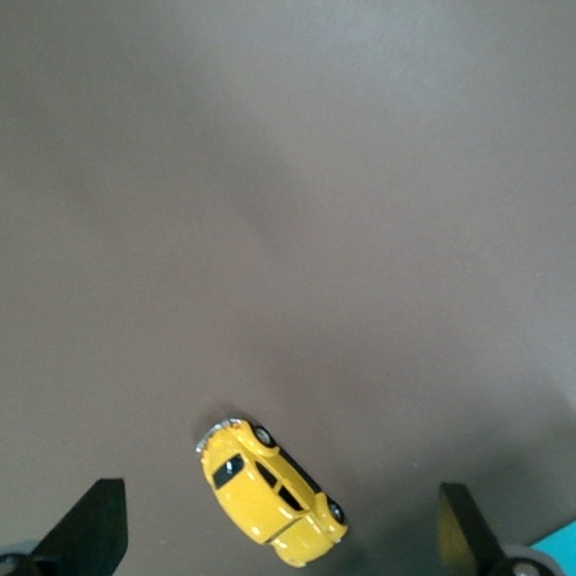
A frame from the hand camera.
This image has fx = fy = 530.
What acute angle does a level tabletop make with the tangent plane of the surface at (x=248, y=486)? Approx. 9°
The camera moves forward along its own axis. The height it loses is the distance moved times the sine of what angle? Approx. 75°
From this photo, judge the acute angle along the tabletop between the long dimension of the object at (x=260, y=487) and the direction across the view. Approx. 48°
